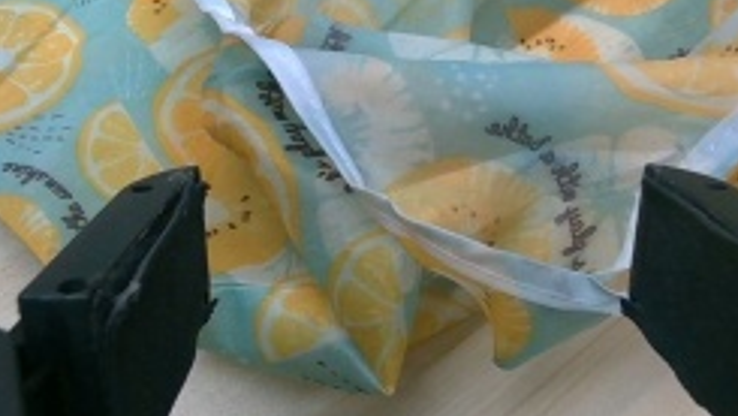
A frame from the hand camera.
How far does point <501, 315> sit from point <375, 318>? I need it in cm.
2.8
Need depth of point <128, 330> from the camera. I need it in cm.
7.1
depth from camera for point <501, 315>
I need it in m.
0.139
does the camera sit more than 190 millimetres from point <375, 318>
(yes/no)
No
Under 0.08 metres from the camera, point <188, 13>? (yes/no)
No
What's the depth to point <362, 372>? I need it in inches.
6.0
